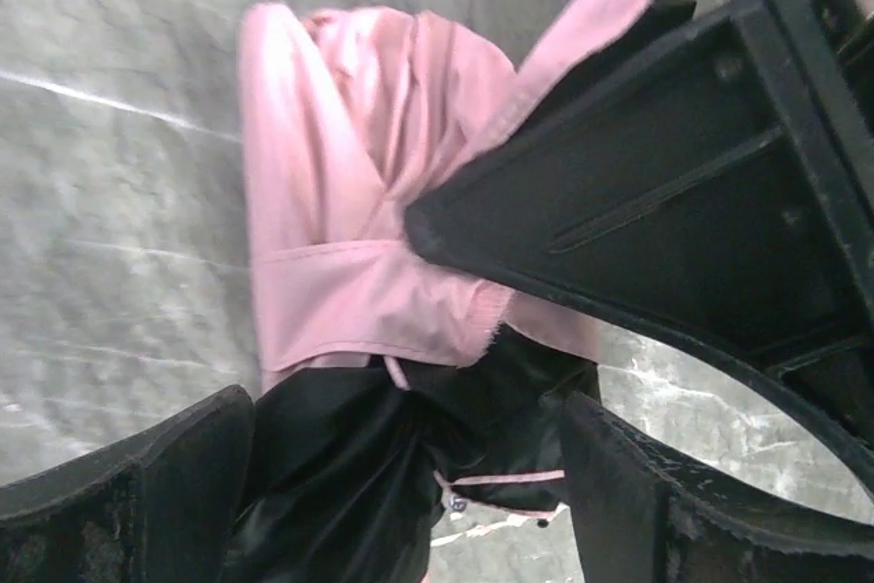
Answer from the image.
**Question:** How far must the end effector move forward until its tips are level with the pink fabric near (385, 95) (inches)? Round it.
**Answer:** roughly 2 in

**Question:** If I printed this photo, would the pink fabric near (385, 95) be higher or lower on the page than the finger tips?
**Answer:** higher

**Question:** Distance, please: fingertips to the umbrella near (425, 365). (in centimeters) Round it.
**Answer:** roughly 1 cm

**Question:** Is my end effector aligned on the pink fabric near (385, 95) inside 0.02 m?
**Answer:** no

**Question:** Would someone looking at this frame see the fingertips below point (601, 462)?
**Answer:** no

